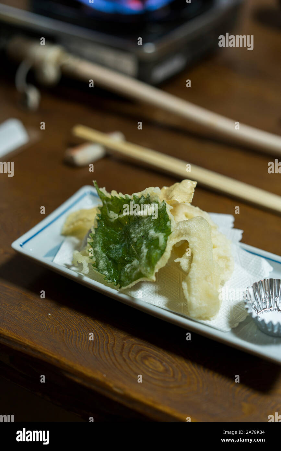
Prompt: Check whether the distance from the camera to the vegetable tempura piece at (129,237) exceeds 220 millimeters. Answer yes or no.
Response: yes

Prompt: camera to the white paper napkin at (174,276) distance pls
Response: 47.6 centimeters

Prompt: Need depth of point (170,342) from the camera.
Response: 47.4 centimeters

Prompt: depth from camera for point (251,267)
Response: 49.6 centimeters

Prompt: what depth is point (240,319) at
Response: 45.6 centimeters

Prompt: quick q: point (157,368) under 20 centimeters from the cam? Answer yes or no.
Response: no

